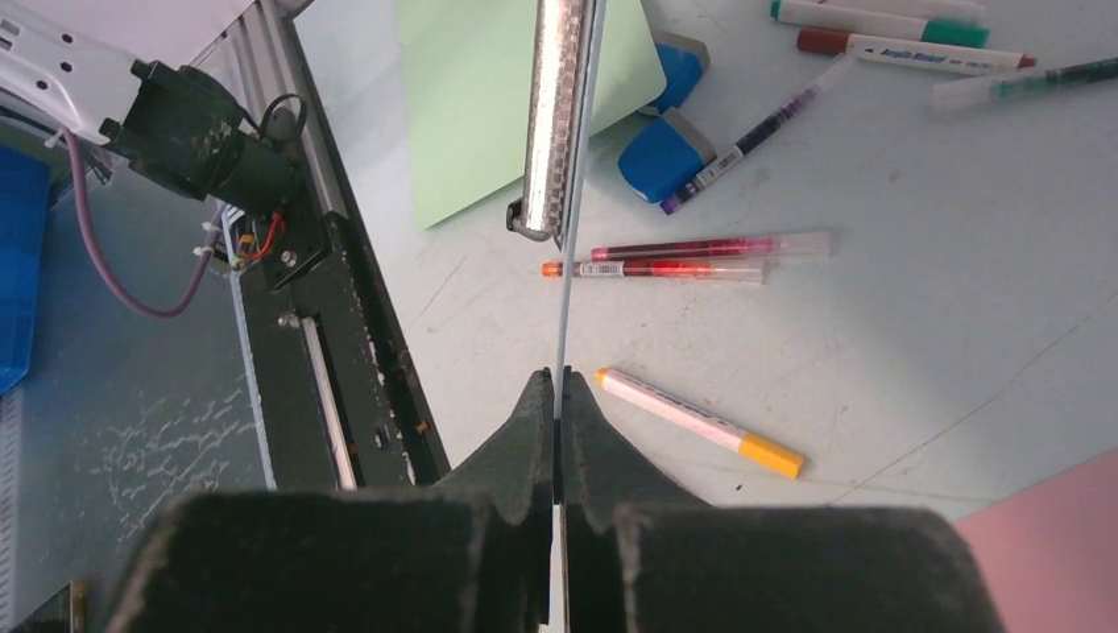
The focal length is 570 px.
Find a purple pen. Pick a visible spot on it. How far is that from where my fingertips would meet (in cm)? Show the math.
Where the fingertips would meet: at (557, 381), depth ≈ 14.9 cm
Purple pen: at (778, 119), depth ≈ 34.3 cm
Ahead = object depth - fingertip depth = 34.3 - 14.9 = 19.4 cm
Right of the fingertips ≈ 13.2 cm
Down from the fingertips ≈ -13.6 cm
Total distance = sqrt(ahead^2 + right^2 + down^2) = sqrt(19.4^2 + 13.2^2 + (-13.6)^2) = 27.1 cm
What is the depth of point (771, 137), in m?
0.348
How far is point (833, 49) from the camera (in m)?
0.341
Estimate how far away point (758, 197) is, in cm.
34.1
